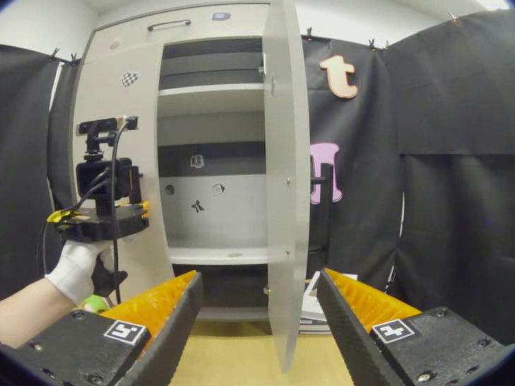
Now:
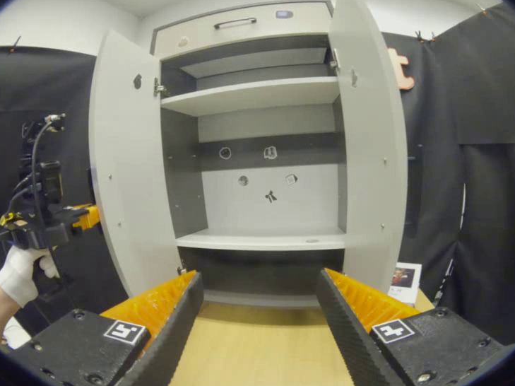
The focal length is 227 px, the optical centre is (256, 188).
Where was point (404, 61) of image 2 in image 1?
[350, 70]
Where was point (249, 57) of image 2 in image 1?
[181, 61]
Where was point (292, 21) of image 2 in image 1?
[228, 24]
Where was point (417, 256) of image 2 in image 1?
[353, 266]
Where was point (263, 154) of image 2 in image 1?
[190, 162]
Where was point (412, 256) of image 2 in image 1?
[348, 266]
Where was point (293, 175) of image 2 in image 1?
[220, 185]
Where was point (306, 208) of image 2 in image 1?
[233, 219]
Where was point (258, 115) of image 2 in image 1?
[186, 122]
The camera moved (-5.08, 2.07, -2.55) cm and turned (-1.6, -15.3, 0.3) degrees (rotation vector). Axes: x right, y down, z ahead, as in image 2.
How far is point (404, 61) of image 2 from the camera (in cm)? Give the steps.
Match in image 1: (350, 70)
Lens distortion: too large to triangulate
Depth by eye ≈ 83.1 cm
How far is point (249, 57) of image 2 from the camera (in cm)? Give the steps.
Match in image 1: (181, 61)
Lens distortion: too large to triangulate
Depth by eye ≈ 59.9 cm
